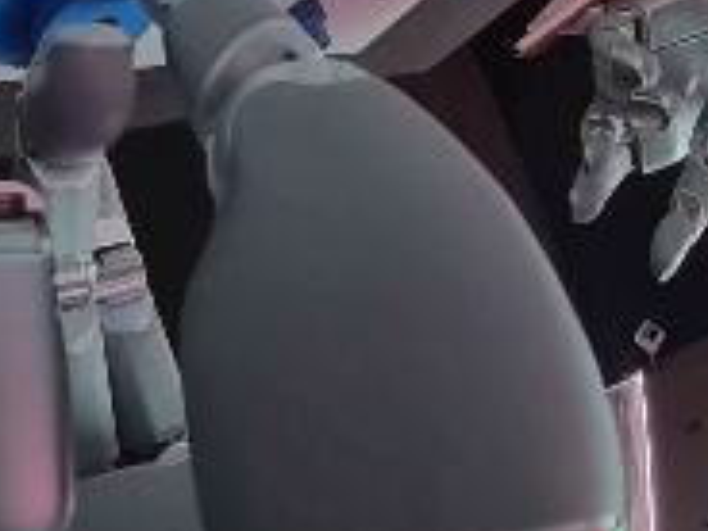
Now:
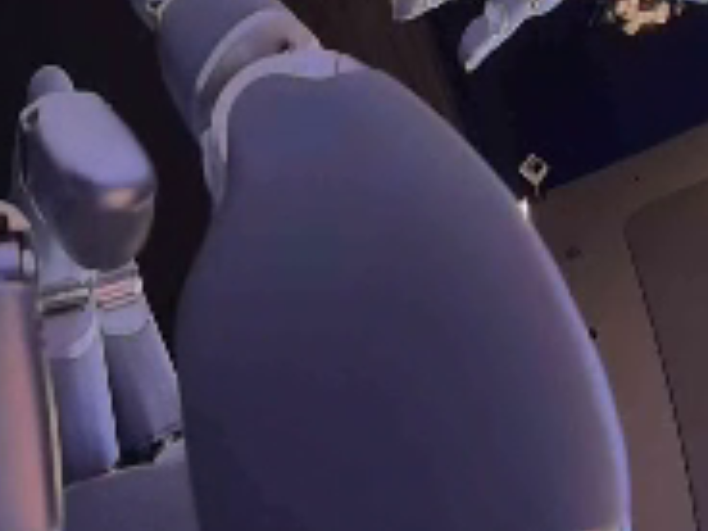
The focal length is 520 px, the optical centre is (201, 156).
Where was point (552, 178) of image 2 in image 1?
[669, 345]
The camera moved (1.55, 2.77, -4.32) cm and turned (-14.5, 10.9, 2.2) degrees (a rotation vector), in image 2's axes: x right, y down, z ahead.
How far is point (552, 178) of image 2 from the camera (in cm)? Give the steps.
In image 1: (669, 345)
Lens distortion: too large to triangulate
Estimated depth ≈ 258.4 cm
